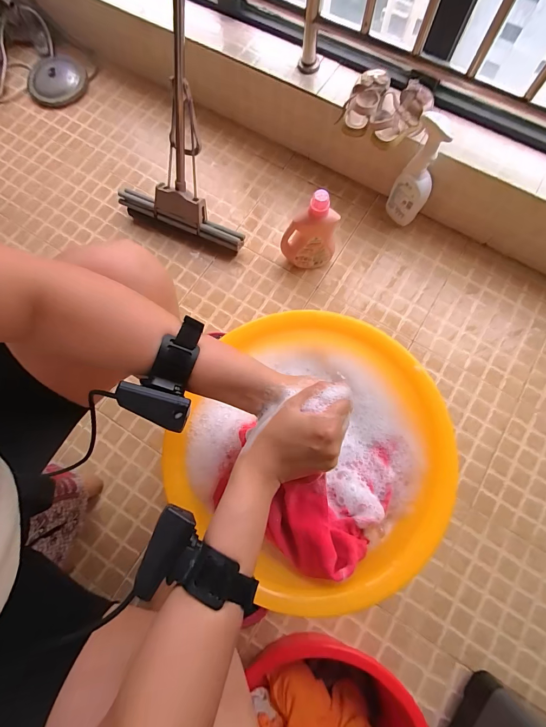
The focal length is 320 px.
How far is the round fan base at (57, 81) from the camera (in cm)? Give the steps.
Edge pixels: (27, 82), (88, 82)
True span ≈ 21.2 cm
Apparent span = 88 - 27 = 61 px
Distance from the camera = focal length * true span / apparent span = 320 * 21.2 / 61 = 111.2 cm
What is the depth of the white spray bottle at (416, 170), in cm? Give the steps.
Edge pixels: (442, 114), (397, 224)
True span ≈ 32.6 cm
Apparent span = sqrt((442 - 397)^2 + (224 - 114)^2) = 119 px
Distance from the camera = focal length * true span / apparent span = 320 * 32.6 / 119 = 87.7 cm
